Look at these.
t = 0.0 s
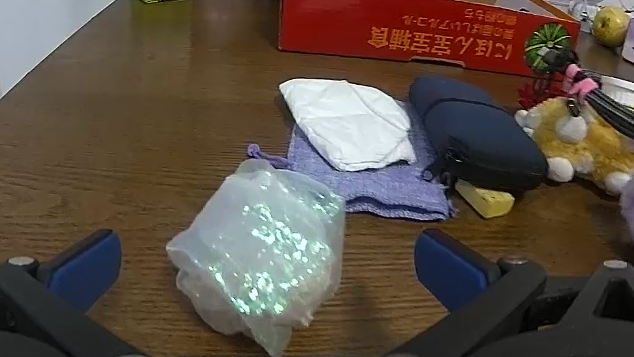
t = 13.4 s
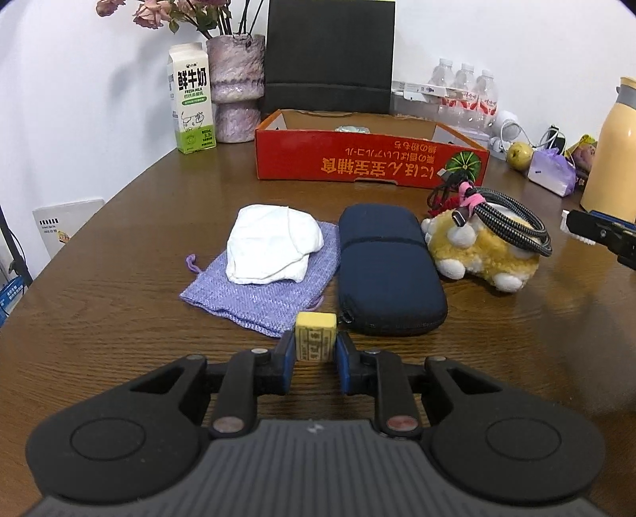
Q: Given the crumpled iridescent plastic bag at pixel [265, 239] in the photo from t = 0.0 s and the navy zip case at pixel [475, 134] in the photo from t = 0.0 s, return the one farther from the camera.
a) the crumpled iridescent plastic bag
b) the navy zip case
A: b
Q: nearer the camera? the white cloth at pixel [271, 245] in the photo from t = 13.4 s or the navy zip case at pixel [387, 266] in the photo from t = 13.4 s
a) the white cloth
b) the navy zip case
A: b
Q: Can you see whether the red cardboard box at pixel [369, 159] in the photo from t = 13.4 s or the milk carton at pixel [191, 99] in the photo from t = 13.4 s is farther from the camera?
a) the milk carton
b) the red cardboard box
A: a
